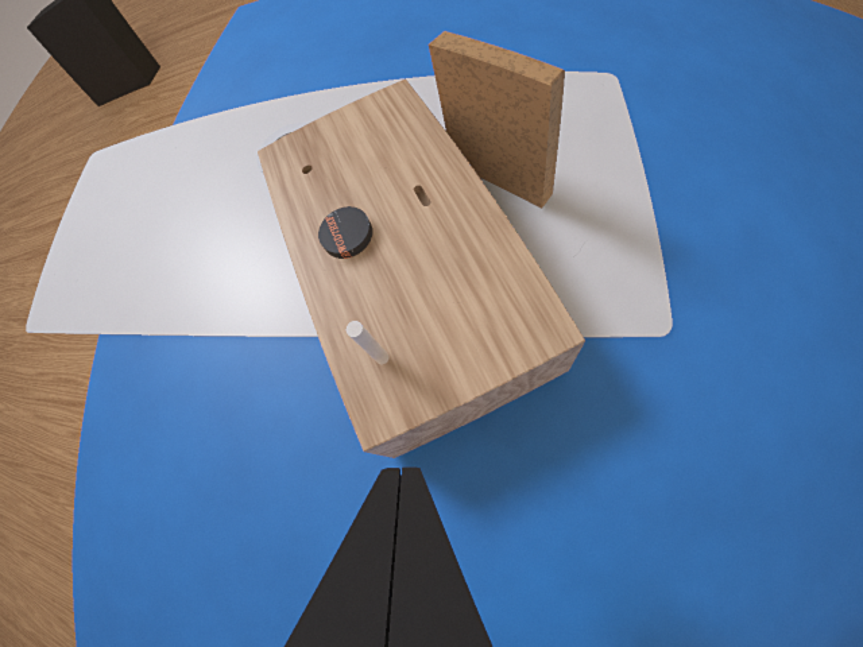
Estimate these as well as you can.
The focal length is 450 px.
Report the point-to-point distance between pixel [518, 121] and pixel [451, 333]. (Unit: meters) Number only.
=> 0.113
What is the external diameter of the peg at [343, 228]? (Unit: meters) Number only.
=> 0.026
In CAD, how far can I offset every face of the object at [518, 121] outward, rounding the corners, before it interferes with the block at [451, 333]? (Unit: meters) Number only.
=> 0.006
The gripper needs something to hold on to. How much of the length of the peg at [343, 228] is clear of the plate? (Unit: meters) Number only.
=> 0.006
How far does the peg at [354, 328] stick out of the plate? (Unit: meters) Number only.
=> 0.038
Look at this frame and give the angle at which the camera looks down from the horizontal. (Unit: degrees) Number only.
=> 68
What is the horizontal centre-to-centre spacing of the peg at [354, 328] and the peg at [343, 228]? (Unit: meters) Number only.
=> 0.066
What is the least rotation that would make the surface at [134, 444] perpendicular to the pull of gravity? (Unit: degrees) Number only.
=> 0
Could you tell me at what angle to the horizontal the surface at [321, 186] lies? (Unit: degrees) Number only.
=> 0
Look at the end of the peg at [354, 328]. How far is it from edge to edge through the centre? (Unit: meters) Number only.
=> 0.006
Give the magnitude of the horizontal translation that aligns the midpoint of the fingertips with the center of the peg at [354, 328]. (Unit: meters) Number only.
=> 0.054
